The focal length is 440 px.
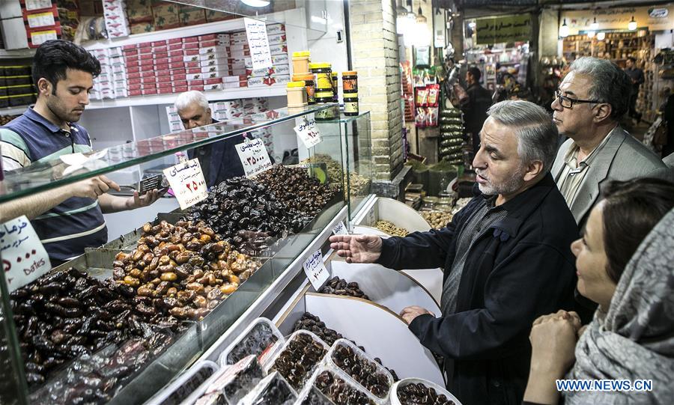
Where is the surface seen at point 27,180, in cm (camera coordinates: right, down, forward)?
(-85, -6, 121)

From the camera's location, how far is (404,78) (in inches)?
290

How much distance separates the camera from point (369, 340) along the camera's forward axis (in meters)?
2.40

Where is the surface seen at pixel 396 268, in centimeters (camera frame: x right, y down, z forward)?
(36, 40, 267)

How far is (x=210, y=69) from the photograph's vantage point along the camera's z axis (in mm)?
5453

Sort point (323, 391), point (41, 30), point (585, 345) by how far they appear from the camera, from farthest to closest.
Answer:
point (41, 30) > point (323, 391) > point (585, 345)

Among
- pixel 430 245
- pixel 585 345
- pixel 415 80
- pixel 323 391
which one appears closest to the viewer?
pixel 585 345

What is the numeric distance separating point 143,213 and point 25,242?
5152mm

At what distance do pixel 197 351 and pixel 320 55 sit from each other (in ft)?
13.7

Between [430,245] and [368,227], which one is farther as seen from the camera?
[368,227]

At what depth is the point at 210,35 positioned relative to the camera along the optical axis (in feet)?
17.8

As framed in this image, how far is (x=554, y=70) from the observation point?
46.8ft

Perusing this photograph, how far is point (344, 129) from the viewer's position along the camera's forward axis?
137 inches

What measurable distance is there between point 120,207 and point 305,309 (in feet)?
4.87

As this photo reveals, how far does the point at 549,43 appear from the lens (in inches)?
576

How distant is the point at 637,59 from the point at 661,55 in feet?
7.19

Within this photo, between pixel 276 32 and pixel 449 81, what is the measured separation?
5.60 meters

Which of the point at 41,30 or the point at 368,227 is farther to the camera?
the point at 41,30

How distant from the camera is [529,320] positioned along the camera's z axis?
1.85 meters

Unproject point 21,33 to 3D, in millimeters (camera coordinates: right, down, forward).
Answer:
(-3646, -1955, 5098)

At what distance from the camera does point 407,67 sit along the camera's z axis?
7.44 metres

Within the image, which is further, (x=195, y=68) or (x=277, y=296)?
(x=195, y=68)

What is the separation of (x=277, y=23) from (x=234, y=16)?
609 mm
